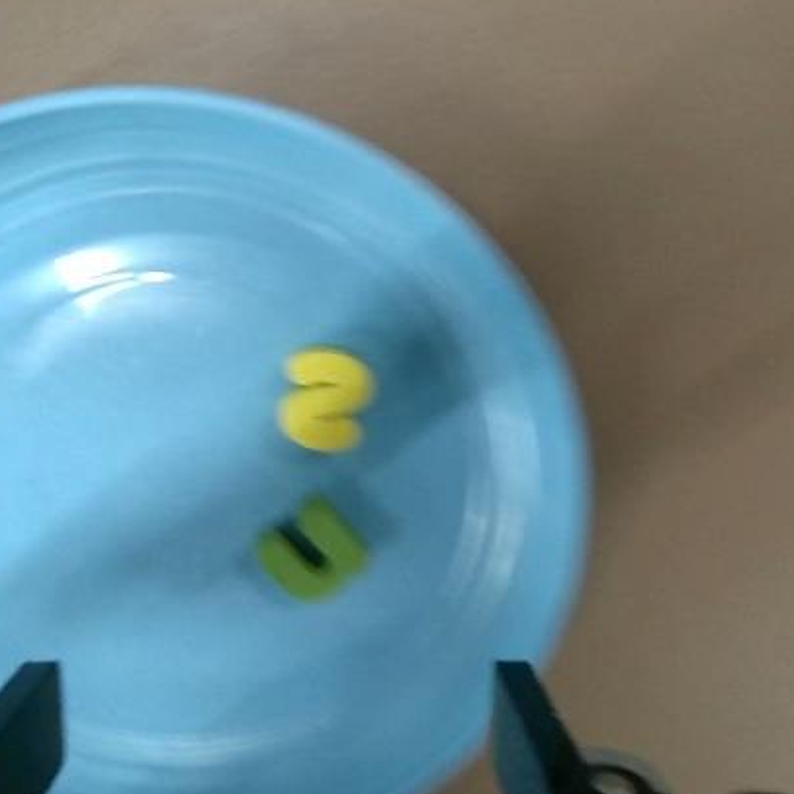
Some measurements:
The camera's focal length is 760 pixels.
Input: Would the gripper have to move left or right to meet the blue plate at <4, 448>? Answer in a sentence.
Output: Relative to the gripper, the blue plate at <4, 448> is on the left.
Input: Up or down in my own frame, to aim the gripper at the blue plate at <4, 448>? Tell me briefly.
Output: Move the gripper up.
